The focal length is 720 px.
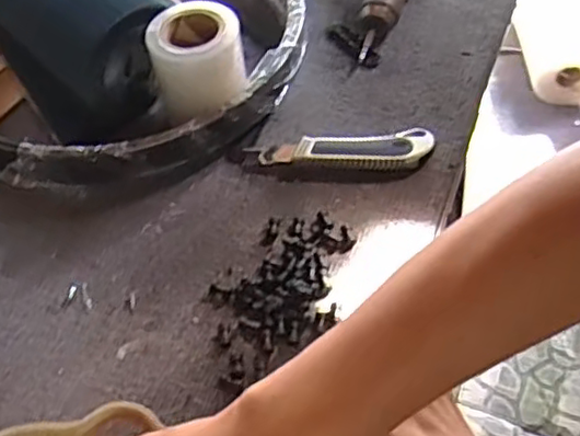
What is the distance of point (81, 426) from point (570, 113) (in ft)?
6.878

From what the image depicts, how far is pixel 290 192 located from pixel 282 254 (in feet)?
0.238

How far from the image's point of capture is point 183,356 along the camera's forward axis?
1.802 ft

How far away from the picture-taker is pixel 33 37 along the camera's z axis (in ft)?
2.283

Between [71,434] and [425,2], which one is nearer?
[71,434]

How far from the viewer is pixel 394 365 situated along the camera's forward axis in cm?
34.1

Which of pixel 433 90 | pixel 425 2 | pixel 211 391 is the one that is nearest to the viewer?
pixel 211 391

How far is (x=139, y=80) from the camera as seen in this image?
2.230ft

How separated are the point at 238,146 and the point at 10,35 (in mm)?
272

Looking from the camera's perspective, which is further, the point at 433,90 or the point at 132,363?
the point at 433,90

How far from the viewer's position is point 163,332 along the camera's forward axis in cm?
56.4

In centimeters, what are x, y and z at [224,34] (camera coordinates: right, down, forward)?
(-5.7, -16.0, 61.6)

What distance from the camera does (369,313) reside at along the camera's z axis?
0.343 metres

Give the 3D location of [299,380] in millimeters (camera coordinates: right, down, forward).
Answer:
(4, 74, 341)

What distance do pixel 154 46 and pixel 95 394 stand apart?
0.287 m

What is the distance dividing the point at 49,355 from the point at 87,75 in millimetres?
251

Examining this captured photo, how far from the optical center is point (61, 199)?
2.146 feet

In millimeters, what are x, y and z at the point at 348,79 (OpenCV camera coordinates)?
(59, -140, 723)

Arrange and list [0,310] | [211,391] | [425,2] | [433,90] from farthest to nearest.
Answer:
1. [425,2]
2. [433,90]
3. [0,310]
4. [211,391]

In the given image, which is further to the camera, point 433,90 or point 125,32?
point 433,90

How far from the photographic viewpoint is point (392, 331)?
13.43 inches

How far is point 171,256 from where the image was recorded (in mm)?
609

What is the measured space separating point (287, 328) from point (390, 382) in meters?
0.213
